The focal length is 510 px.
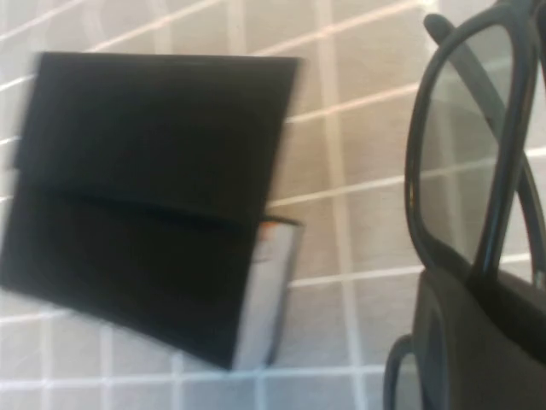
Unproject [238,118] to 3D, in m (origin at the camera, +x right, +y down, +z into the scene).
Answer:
(-0.012, -0.040, 0.224)

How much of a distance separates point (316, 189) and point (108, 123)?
111 millimetres

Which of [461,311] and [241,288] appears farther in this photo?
[241,288]

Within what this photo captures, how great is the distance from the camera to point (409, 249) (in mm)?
217

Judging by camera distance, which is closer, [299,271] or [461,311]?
[461,311]

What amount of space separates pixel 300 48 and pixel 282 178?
6.6 centimetres

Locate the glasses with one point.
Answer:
(512,128)

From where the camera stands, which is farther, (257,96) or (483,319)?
(257,96)

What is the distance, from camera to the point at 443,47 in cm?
22.1

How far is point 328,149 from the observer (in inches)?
9.50

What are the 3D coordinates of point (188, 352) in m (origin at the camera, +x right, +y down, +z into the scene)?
(-0.033, 0.061, 0.223)

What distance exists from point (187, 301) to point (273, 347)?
4.6 centimetres

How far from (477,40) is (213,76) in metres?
0.11

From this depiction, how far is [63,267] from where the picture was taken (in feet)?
0.88

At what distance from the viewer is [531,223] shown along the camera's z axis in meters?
0.20

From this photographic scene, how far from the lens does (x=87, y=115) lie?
0.884ft

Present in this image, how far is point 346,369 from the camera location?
224 millimetres

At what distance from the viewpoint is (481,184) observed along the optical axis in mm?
207

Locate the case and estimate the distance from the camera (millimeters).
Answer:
[146,196], 243 millimeters
